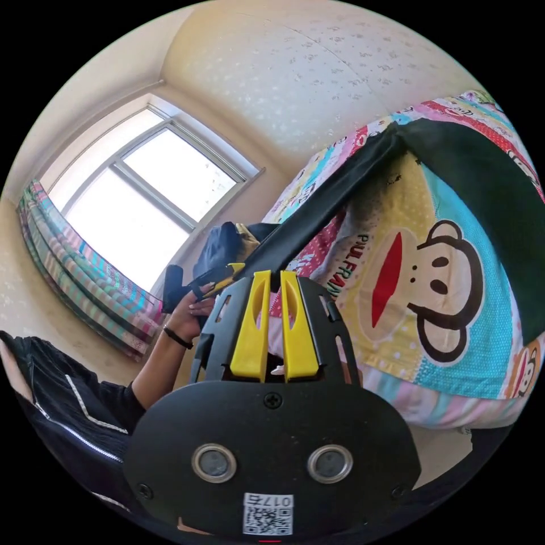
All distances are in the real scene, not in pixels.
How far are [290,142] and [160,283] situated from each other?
6.414ft

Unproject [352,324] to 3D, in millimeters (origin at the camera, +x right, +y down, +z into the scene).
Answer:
(130, 74, 229)

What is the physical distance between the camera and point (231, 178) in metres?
1.652

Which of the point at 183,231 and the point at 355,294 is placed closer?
the point at 355,294

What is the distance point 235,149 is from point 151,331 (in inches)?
78.66

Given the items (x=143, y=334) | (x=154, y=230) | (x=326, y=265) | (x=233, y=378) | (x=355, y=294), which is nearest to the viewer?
(x=233, y=378)

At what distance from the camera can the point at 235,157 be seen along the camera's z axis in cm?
150.7

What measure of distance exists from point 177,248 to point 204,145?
1292 millimetres

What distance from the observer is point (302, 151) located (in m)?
1.390

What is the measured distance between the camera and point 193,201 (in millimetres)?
1501

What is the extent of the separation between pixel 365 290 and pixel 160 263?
1.690 meters

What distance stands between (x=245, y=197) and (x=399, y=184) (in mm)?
1545

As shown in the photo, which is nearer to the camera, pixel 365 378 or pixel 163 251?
pixel 365 378

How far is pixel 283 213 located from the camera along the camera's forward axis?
95.7 cm

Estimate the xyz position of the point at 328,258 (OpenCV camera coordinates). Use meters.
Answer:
(0.138, -0.050, 0.370)

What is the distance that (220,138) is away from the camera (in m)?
1.329

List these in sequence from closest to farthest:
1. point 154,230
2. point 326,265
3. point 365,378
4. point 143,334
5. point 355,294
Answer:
point 365,378
point 355,294
point 326,265
point 143,334
point 154,230

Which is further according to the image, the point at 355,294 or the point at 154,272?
the point at 154,272

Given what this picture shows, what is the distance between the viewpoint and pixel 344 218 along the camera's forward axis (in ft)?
1.325

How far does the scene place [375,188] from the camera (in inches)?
14.55

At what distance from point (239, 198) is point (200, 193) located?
47.0cm

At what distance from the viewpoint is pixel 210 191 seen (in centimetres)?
158.5

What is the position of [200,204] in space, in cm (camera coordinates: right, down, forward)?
(-78.6, -81.4, 154.1)
